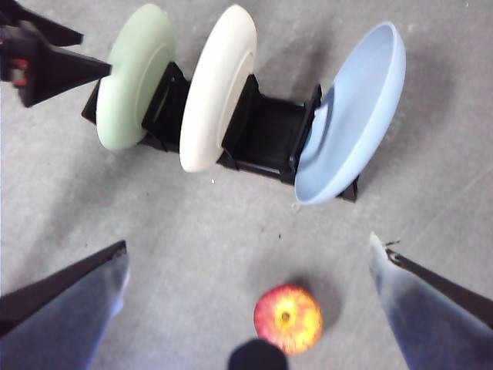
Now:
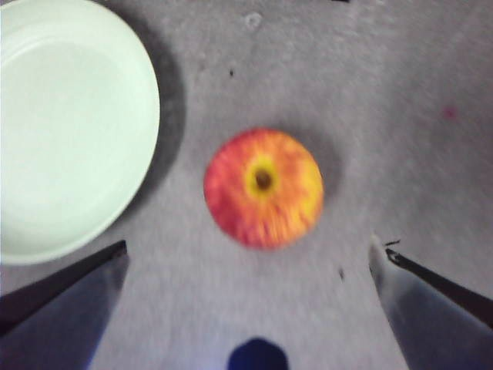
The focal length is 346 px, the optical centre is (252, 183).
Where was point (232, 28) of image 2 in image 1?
[283, 208]
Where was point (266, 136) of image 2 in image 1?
[289, 292]
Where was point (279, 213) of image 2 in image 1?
[291, 337]
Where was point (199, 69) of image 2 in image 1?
[261, 231]
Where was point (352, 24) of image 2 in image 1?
[355, 216]
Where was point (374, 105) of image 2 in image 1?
[364, 270]
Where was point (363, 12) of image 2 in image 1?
[363, 210]
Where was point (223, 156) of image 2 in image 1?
[265, 299]
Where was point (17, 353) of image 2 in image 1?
on the gripper
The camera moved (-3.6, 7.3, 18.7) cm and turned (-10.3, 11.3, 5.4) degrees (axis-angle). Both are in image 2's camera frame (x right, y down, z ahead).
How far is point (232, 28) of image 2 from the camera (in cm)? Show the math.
Match in image 1: (283, 208)
Lens distortion: small
Corrected for the turn = (283, 208) rotated by (10.3, -11.3, -5.4) degrees = (214, 146)
Shift in y = 146 - 28 = 118 px
Pixels from centre = 146 - 183 = -37 px
Depth = (focal length * move down - pixels from centre * move ahead) / shift = (346 * 7.3 - (-37) * 18.7) / 118 = (2525.8 - (-691.9)) / 118 = 3217.7 / 118 = 27.3 cm
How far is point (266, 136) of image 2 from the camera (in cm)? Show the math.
Match in image 1: (289, 292)
Lens distortion: small
Corrected for the turn = (289, 292) rotated by (10.3, -11.3, -5.4) degrees = (227, 226)
Shift in y = 226 - 136 = 90 px
Pixels from centre = 226 - 183 = 43 px
Depth = (focal length * move down - pixels from centre * move ahead) / shift = (346 * 7.3 - 43 * 18.7) / 90 = (2525.8 - 804.1) / 90 = 1721.7 / 90 = 19.1 cm
